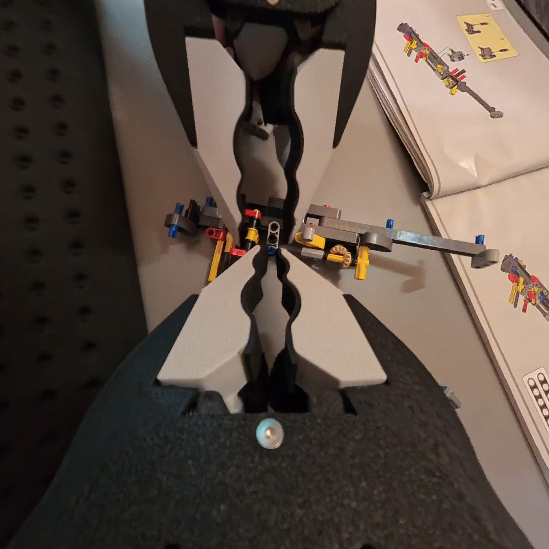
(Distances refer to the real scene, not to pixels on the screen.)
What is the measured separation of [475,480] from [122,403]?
3.17 inches

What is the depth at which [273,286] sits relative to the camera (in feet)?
0.591

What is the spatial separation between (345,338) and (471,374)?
18.6cm

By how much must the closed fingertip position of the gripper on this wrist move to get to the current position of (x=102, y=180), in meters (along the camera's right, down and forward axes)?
(-0.120, -0.051, 0.010)

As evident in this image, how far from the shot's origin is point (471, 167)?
20.6 centimetres

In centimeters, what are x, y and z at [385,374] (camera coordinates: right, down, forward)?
(3.1, 2.8, 6.5)

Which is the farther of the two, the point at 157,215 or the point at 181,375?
the point at 157,215

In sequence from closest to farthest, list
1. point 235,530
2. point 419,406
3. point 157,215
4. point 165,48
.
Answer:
point 235,530
point 419,406
point 165,48
point 157,215

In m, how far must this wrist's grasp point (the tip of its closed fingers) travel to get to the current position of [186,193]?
0.090

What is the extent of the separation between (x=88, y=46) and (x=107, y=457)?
0.898 feet

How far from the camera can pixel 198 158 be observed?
0.121 meters

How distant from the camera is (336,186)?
0.201 metres

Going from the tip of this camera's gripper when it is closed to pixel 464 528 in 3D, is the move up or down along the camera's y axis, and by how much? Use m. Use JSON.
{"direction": "down", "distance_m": 0.057}

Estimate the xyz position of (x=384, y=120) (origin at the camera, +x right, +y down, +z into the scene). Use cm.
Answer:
(10.4, -14.6, 21.9)

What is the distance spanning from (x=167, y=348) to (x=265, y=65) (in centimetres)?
14.5

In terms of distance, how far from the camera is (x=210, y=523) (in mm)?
38

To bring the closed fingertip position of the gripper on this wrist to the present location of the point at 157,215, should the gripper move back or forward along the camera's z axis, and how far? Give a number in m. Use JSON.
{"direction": "forward", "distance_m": 0.025}

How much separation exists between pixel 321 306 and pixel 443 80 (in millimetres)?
290

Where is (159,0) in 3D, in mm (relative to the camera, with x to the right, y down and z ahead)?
(-43, -103, 87)

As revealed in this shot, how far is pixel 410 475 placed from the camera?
4.3 cm

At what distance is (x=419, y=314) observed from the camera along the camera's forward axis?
19.1 cm

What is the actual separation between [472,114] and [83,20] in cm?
34.5

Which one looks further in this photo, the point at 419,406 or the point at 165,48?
the point at 165,48

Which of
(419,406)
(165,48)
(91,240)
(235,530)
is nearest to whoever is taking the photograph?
(235,530)

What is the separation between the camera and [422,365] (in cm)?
6.8

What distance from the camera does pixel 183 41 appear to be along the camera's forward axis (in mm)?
94

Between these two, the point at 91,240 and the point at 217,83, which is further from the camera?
the point at 91,240
